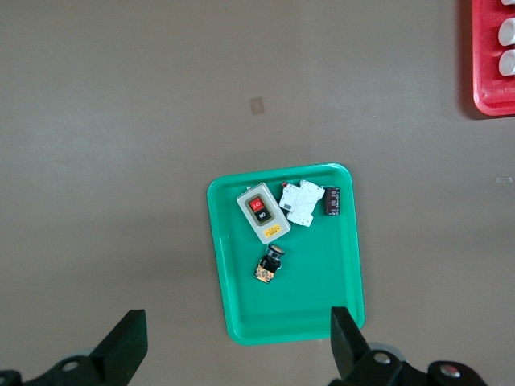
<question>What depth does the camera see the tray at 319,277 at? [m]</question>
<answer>About 0.606 m from the camera.</answer>
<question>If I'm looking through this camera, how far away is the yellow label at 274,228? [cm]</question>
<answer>Looks like 54.9 cm.</answer>
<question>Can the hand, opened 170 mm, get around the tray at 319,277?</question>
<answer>No.</answer>
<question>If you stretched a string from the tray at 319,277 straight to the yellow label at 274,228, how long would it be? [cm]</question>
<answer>approx 14.5 cm</answer>
